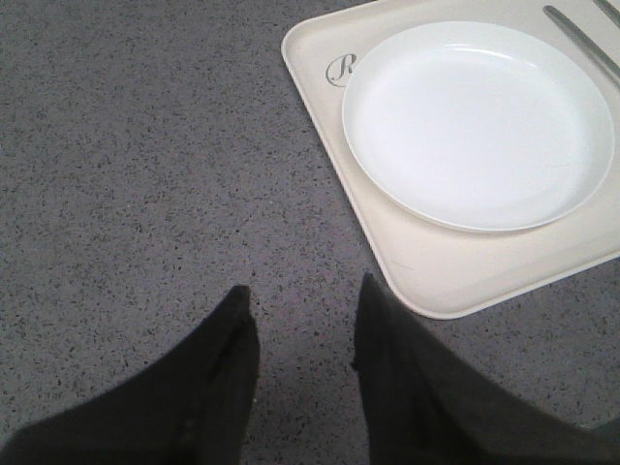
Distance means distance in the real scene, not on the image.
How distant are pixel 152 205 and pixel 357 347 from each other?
236 millimetres

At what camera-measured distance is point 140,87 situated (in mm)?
379

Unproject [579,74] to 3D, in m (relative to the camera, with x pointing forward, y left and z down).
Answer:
(0.352, -0.197, -0.100)

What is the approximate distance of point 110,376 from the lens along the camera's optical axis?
0.272 metres

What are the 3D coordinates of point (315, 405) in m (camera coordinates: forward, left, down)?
(0.262, -0.002, 0.107)

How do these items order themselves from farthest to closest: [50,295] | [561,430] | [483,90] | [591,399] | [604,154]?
[483,90], [604,154], [50,295], [591,399], [561,430]

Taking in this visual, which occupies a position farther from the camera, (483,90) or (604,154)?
(483,90)

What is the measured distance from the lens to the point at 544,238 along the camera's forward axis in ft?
1.005

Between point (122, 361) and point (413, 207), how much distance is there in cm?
20.1

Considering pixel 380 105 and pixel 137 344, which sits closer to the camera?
pixel 137 344

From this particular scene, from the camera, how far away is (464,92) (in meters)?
0.366

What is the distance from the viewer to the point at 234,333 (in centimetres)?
9.7

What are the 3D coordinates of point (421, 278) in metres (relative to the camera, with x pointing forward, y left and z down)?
(0.295, -0.069, 0.042)

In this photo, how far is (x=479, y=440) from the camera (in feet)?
0.201

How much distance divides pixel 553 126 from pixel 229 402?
33.6 centimetres

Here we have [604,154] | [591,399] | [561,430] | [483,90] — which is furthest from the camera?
[483,90]

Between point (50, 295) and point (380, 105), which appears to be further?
point (380, 105)

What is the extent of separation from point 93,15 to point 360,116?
260 millimetres

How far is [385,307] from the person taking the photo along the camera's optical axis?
0.107m

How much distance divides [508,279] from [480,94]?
149 mm

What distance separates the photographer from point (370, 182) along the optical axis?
0.328m

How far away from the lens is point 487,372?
0.877 feet

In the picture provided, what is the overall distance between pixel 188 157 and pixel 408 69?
0.184 metres
